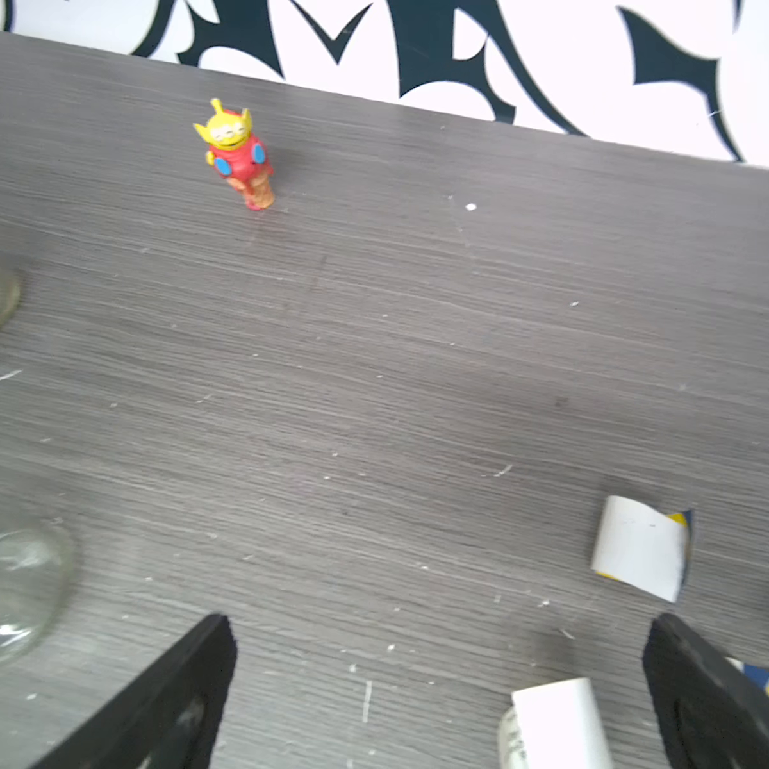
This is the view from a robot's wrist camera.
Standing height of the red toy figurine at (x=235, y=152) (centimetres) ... 7
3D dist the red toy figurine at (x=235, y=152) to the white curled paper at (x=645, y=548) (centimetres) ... 35
